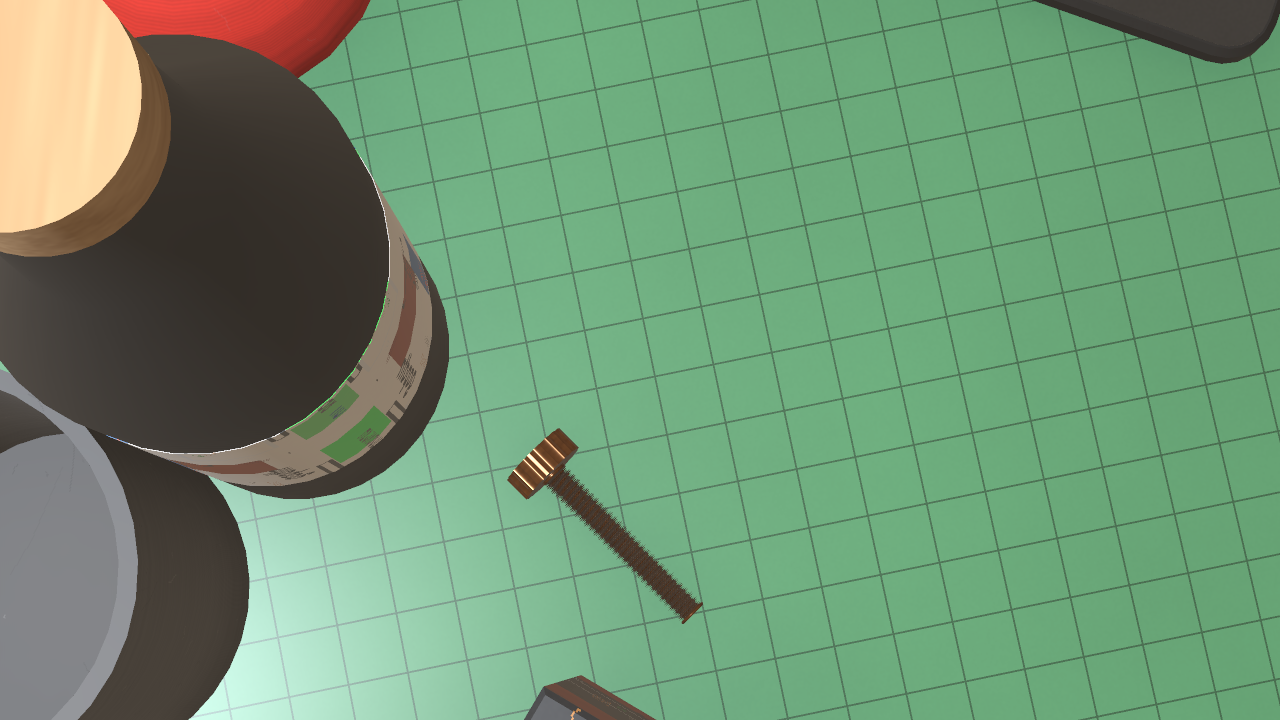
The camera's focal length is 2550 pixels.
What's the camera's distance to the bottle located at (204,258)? 0.329 meters
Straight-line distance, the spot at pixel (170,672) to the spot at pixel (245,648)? 0.060 meters
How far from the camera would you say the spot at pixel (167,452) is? 0.389 meters
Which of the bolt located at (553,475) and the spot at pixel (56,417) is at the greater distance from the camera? The bolt located at (553,475)
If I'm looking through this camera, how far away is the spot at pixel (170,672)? 0.440 meters
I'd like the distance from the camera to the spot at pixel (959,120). 0.511 meters
